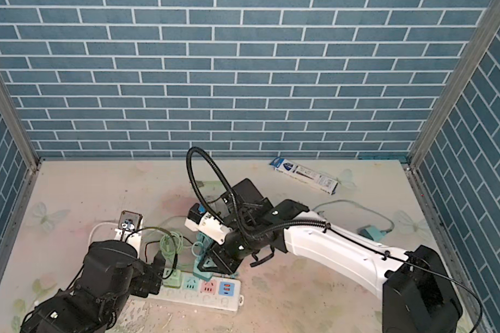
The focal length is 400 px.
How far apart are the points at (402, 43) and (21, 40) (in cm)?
93.6
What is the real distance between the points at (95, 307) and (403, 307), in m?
0.394
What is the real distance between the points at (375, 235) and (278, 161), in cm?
35.8
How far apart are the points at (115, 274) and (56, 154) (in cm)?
84.1
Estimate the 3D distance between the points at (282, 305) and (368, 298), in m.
0.204
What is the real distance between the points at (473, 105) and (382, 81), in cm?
22.9
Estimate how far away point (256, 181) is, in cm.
119.1
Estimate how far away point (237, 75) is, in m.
1.048
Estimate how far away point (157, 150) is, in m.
1.256
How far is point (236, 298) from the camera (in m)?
0.919
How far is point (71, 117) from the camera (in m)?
1.156
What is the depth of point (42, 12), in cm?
92.8
